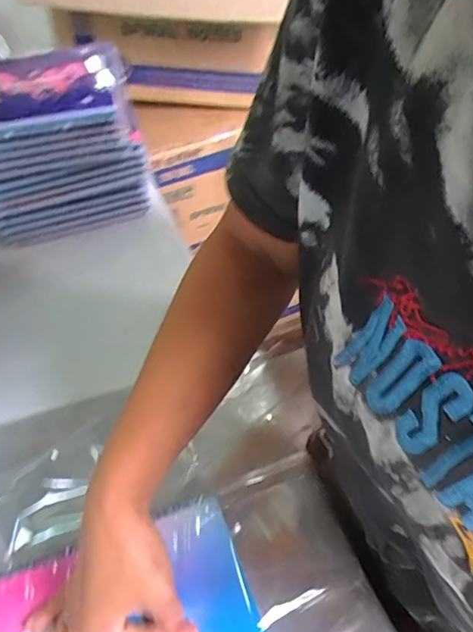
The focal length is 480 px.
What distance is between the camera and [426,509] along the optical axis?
22.1 cm

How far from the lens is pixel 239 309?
0.33 m

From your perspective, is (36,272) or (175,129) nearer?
(36,272)

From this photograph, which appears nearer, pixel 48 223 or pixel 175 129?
pixel 48 223

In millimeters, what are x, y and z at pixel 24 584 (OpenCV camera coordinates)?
(-160, 203, 344)

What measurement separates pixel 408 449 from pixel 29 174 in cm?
54.3

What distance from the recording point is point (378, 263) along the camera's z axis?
0.21 meters

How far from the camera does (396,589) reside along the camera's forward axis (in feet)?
1.14

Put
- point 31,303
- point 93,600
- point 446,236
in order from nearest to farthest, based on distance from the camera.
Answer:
point 446,236 < point 93,600 < point 31,303

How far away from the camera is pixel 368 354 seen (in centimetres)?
22.7

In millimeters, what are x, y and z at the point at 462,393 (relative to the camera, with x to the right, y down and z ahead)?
(88, 31, 191)

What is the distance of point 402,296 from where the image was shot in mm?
199

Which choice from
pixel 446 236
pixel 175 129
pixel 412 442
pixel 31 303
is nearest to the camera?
pixel 446 236

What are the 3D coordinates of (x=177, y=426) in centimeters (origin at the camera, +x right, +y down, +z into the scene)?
(-3.8, 7.2, 30.9)

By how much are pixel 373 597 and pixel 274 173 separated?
0.33 m

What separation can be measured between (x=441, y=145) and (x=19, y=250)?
598mm

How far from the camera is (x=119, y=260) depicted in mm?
654

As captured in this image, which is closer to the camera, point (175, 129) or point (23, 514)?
point (23, 514)

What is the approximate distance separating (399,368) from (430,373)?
14mm

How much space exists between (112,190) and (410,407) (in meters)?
0.53

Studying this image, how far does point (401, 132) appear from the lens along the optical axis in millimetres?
184

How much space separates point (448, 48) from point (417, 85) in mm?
13

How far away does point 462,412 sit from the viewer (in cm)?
19.2
